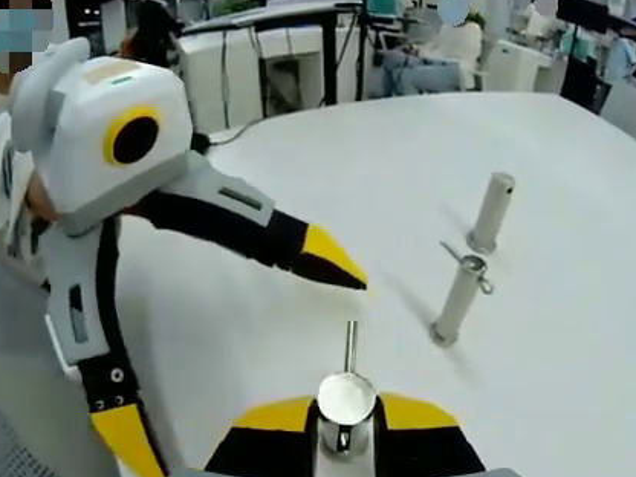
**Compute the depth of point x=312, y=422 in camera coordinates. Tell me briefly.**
Point x=312, y=422 appears at a camera distance of 8.5 centimeters.

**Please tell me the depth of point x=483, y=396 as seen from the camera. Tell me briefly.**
Point x=483, y=396 is at a depth of 14.9 centimeters.

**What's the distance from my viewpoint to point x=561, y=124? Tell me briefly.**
The depth at point x=561, y=124 is 52.0 centimeters.

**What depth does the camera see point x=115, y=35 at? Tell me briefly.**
Point x=115, y=35 sits 350.3 centimeters from the camera.

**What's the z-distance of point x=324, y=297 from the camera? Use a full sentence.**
The estimated depth of point x=324, y=297 from the camera is 21.1 centimeters.

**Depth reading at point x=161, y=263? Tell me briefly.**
Measured from the camera, point x=161, y=263 is 24.1 centimeters away.

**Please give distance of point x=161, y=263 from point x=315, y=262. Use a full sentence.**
Measured point to point, point x=161, y=263 and point x=315, y=262 are 13.9 centimeters apart.

